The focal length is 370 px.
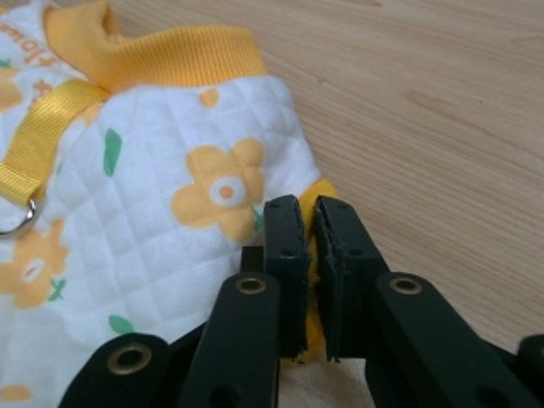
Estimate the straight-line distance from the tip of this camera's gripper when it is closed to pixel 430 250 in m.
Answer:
0.041

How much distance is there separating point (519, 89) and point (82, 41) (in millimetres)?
174

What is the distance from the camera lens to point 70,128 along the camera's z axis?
121 millimetres

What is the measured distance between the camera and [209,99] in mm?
99

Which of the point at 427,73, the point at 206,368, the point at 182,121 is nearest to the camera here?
the point at 206,368

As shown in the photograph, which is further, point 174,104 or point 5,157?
point 5,157

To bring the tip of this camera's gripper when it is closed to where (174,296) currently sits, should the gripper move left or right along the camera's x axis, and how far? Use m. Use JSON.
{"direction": "left", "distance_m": 0.031}

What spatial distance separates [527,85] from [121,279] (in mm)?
167

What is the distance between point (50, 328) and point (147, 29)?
5.79 inches

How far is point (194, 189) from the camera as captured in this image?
0.086 metres

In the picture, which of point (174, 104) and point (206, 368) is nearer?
point (206, 368)

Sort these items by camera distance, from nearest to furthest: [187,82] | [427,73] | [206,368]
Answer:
[206,368] < [187,82] < [427,73]

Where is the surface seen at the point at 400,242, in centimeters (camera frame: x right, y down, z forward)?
(4.1, 1.2, 11.7)

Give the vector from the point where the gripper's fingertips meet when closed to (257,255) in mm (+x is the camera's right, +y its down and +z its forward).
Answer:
(-12, 5, -30)

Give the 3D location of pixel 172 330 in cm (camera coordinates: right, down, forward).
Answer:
(-2.1, 2.7, 7.9)

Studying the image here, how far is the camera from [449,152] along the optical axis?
13.4 centimetres

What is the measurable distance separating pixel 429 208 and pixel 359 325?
0.064 meters

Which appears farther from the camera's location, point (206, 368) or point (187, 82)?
point (187, 82)

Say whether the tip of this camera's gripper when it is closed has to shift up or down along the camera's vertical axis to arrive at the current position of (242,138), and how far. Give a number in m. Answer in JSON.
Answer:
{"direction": "up", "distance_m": 0.023}

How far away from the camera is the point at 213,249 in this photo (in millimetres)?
83

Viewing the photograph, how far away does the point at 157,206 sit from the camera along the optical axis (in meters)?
0.089

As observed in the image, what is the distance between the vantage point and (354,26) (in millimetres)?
175

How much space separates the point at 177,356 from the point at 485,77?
0.160 m

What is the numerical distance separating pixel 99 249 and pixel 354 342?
0.252 ft

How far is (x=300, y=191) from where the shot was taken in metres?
0.098

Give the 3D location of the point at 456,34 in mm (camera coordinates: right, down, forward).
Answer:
(85, -78, 168)

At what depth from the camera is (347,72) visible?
159 millimetres
